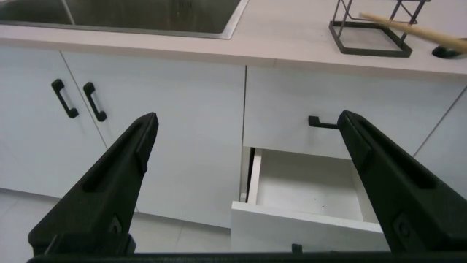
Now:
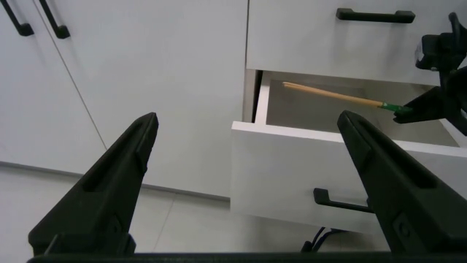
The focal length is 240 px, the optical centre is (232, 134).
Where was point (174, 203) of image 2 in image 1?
[182, 230]
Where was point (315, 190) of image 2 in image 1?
[292, 244]
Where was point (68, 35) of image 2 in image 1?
[105, 117]
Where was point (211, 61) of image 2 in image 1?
[216, 140]
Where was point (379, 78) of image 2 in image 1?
[343, 157]
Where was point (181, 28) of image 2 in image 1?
[193, 119]
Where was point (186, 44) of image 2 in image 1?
[197, 129]
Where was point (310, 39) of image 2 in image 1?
[290, 132]
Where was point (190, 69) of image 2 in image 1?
[200, 143]
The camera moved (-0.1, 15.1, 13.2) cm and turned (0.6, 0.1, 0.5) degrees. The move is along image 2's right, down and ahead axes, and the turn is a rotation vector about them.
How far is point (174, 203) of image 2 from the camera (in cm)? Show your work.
In image 1: (182, 230)
Lens distortion: small
With the camera's turn undone = (182, 230) rotated by (-0.6, -0.1, -0.5) degrees = (182, 233)
Shift in y = 233 − 203 = 30 px
Pixels from centre = 233 − 134 = 99 px
Depth = (focal length × move down − pixels from centre × move ahead) ÷ shift = (240 × 15.1 − 99 × 13.2) ÷ 30 = (3624 − 1306.8) ÷ 30 = 2317.2 ÷ 30 = 77.2 cm
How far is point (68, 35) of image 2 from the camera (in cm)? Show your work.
In image 1: (105, 117)
Lens distortion: small
With the camera's turn undone = (105, 117) rotated by (-0.6, -0.1, -0.5) degrees = (104, 121)
Shift in y = 121 − 35 = 86 px
Pixels from centre = 121 − 134 = -13 px
Depth = (focal length × move down − pixels from centre × move ahead) ÷ shift = (240 × 15.1 − (-13) × 13.2) ÷ 86 = (3624 − (-171.6)) ÷ 86 = 3795.6 ÷ 86 = 44.1 cm
